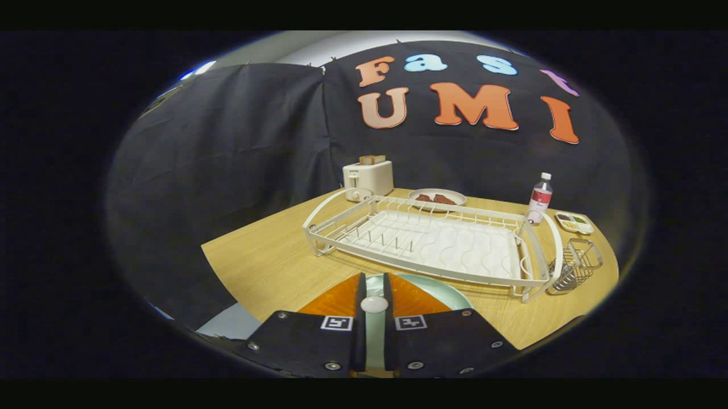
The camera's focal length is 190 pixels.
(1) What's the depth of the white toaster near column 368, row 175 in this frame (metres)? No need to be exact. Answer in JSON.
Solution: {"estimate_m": 0.61}
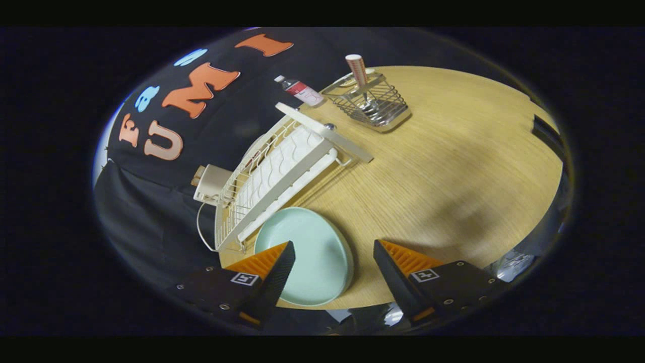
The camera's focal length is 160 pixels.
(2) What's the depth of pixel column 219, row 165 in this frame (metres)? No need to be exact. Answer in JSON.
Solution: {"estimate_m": 0.75}
